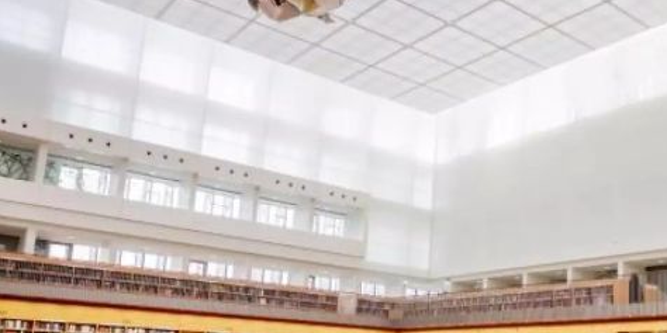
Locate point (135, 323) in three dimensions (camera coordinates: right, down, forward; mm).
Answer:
(-4153, 3354, 19277)

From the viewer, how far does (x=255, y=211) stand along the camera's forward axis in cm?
2500

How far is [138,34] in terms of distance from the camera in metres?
23.8

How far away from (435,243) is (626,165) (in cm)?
811

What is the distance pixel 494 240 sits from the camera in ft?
81.5

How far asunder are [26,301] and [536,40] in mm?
13439

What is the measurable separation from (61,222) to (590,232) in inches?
513

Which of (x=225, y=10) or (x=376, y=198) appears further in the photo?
(x=376, y=198)

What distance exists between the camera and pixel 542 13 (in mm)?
20700

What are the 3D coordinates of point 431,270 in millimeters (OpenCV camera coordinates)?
(3113, 3311, 27442)

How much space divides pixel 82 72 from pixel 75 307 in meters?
6.81

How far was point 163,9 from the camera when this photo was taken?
23.1m

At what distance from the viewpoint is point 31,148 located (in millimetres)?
22317

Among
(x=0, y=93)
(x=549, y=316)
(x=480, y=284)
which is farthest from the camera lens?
(x=480, y=284)

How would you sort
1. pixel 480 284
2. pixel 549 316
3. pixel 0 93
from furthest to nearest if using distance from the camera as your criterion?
pixel 480 284
pixel 0 93
pixel 549 316

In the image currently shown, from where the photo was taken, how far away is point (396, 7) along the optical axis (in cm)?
2119

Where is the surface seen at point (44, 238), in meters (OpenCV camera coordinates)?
(-7.12, 1.78, 22.82)

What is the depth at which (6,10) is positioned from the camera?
22091mm

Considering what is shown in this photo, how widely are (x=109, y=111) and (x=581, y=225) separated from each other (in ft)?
41.0

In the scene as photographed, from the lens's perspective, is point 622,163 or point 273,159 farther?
point 273,159

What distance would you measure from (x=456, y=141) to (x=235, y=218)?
7.69 metres

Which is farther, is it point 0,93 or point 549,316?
point 0,93

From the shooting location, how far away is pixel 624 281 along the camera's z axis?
18.2 meters
